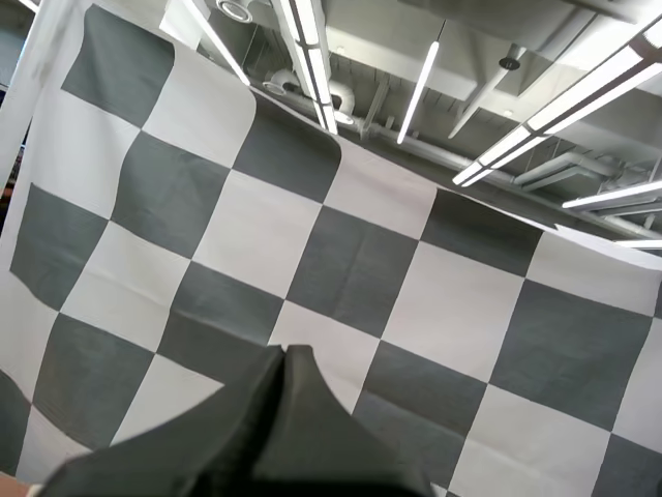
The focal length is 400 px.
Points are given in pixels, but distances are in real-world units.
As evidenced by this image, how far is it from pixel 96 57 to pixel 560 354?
0.781m

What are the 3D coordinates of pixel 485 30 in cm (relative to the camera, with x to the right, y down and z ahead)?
(77.7, -113.5, 202.9)

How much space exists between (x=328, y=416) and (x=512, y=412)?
551 millimetres

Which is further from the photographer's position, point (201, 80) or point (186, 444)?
point (201, 80)

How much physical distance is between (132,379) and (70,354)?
10.5 cm

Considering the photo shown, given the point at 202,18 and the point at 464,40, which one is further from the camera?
the point at 202,18

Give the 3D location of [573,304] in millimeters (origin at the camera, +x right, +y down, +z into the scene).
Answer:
(325, 71, 539)

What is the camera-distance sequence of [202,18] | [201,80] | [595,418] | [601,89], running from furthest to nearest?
1. [202,18]
2. [601,89]
3. [201,80]
4. [595,418]

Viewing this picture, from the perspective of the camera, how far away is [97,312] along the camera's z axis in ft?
1.995

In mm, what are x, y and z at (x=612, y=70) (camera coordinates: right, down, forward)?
(1133, -737, 1610)

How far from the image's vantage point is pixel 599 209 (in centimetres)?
352.7

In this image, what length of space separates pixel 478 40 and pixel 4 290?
109.17 inches

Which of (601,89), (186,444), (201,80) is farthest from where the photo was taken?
(601,89)

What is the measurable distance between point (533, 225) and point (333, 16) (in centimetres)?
268.4

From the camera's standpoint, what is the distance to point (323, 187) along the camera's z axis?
0.591 m

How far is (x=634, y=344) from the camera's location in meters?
0.520

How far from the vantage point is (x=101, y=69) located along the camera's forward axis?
1.931ft

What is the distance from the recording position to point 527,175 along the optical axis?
143.12 inches

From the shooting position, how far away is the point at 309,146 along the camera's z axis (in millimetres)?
592

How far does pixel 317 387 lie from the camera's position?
88mm

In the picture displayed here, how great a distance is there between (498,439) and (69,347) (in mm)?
640

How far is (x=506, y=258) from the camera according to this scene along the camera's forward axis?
55.6 centimetres

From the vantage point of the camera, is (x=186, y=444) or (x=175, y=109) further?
(x=175, y=109)
